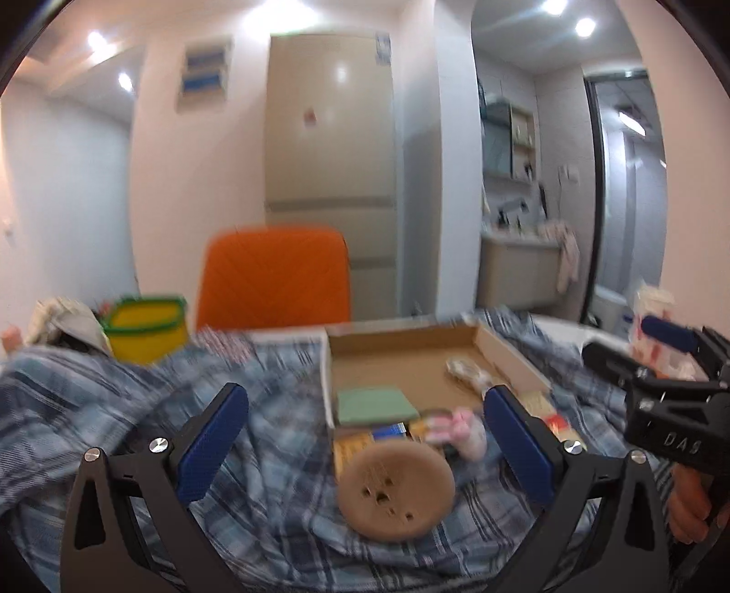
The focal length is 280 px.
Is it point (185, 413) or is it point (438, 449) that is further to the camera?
point (185, 413)

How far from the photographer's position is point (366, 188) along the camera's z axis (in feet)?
3.38

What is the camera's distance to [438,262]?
51.37 inches

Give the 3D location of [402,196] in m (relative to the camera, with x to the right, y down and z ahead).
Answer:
(0.237, -0.651, 1.595)

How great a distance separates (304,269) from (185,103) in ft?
4.96

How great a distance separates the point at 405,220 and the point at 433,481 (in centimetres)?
160.2

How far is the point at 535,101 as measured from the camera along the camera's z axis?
5.039 ft

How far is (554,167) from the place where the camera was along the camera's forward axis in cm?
160.9

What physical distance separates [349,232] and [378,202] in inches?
6.55

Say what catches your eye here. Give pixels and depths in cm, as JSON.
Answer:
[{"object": "round tan sponge disc", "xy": [396, 488], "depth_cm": 16.0}]

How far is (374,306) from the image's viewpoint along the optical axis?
120.0 cm

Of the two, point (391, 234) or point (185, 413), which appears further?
point (391, 234)

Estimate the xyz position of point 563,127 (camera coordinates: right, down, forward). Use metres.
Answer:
(1.523, -1.345, 1.395)

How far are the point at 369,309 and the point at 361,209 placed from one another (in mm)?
419

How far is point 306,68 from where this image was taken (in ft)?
2.62

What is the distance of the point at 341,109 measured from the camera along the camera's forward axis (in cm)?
89.9

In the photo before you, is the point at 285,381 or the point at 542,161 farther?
the point at 542,161

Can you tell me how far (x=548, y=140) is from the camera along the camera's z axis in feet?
5.18
